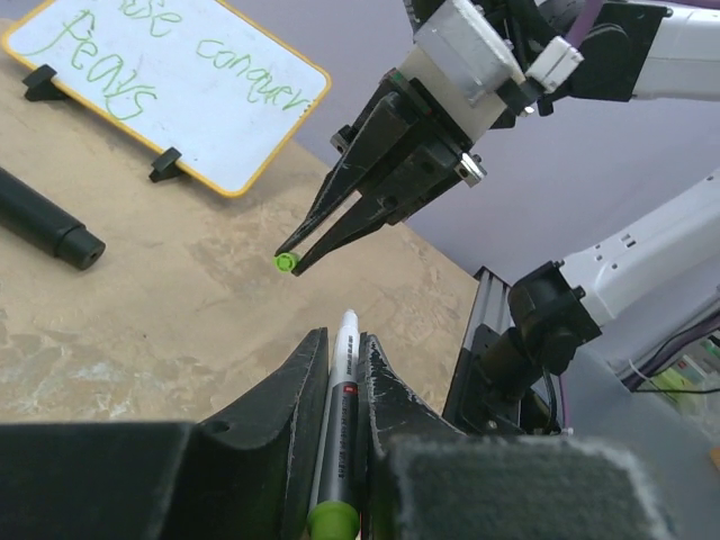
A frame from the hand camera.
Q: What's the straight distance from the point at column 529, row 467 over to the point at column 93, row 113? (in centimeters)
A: about 59.4 cm
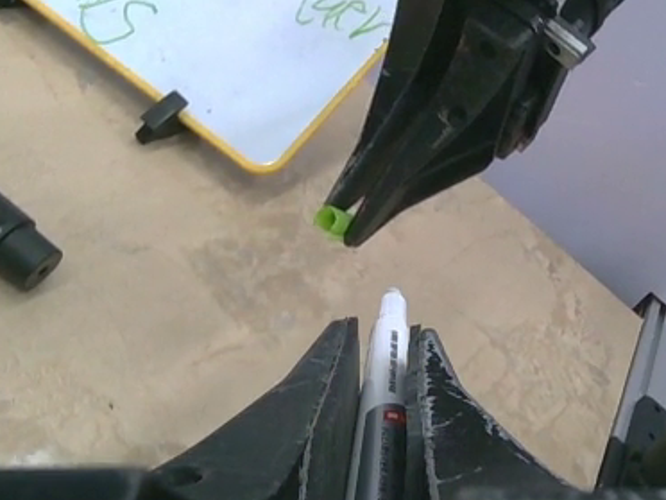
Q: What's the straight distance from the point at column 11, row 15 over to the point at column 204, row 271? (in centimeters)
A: about 24.7 cm
